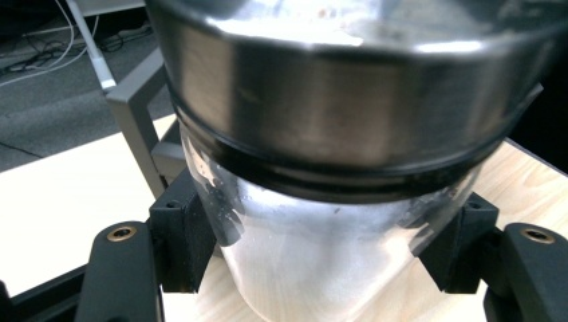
[request] What depth would a depth sensor at the camera report for the surface at (x=144, y=16), in metres?
[reply] 1.85 m.
[request] From the camera's viewpoint, is the surface at (x=79, y=62) closer in than the metal lid at (x=335, y=134)? Reply YES or NO.
[reply] NO.
[request] Relative to the camera, is the surface at (x=40, y=61) nearer than the surface at (x=148, y=197)? Reply YES or NO.
[reply] NO.
[request] is the surface at (x=52, y=101) more distant from the lens than the surface at (x=221, y=294)
Reply YES or NO.
[reply] YES.
